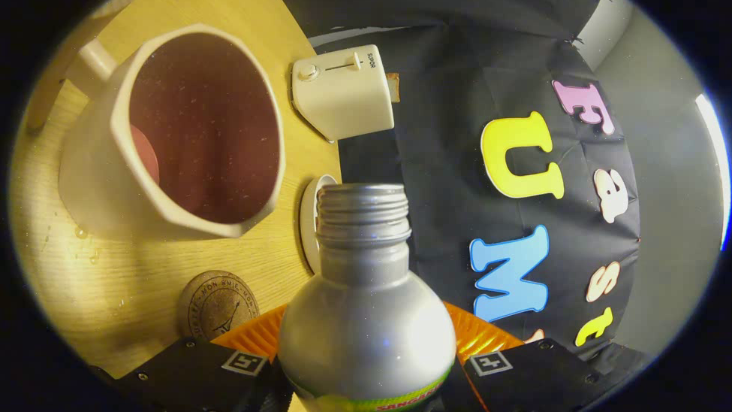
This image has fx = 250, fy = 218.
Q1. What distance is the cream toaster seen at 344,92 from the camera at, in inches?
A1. 13 in

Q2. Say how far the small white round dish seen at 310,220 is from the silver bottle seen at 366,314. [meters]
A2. 0.26 m

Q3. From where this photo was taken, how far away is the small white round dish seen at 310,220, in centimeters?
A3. 32 cm

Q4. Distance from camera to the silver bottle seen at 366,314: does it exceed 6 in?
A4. No

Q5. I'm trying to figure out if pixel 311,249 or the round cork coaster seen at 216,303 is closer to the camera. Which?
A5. The round cork coaster seen at 216,303

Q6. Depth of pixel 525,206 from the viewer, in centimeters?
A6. 64 cm

